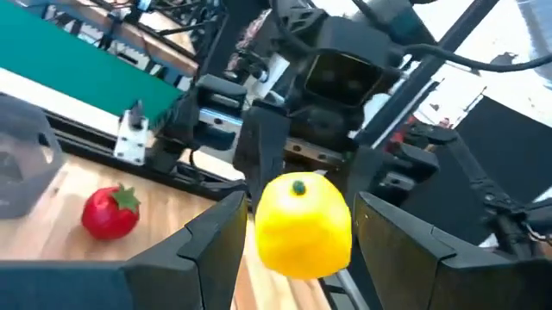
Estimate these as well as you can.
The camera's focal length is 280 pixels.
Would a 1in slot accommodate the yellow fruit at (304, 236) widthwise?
No.
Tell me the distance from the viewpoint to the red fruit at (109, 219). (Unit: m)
About 0.348m.
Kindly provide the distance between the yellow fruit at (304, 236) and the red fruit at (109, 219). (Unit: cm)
About 32.0cm.
